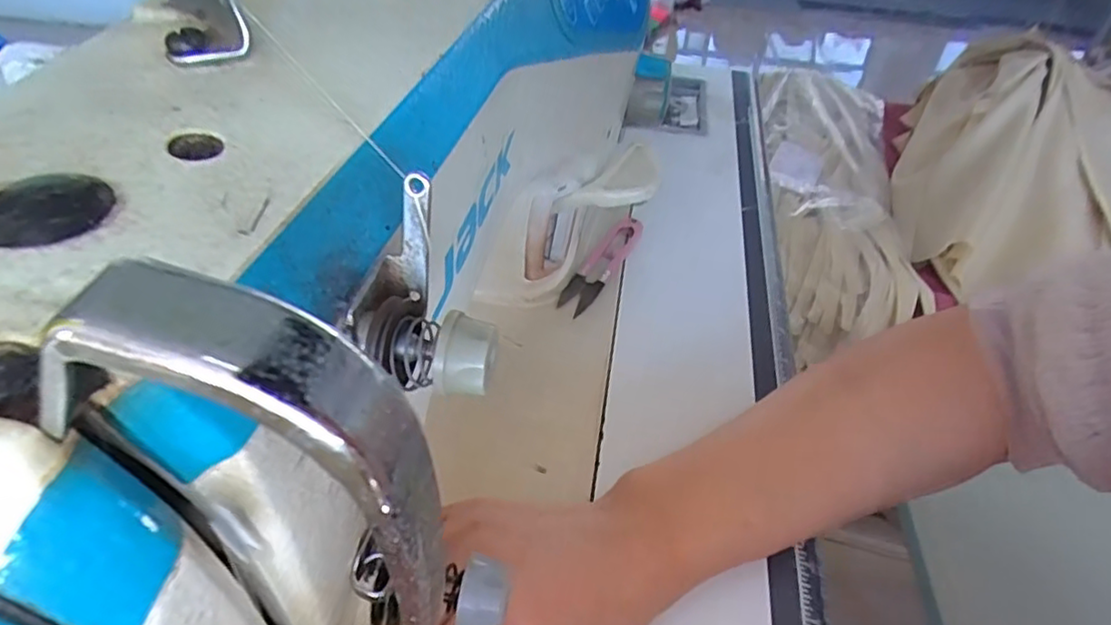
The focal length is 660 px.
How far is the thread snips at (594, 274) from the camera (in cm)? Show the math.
Opposite edges: (630, 216), (559, 307)
Physical size ≈ 7.7 cm
Size in pixels = √((630 − 559)² + (307 − 216)²) = 115 px
Depth = focal length × physical size ÷ size in pixels = 660 × 7.7 ÷ 115 = 44.2 cm
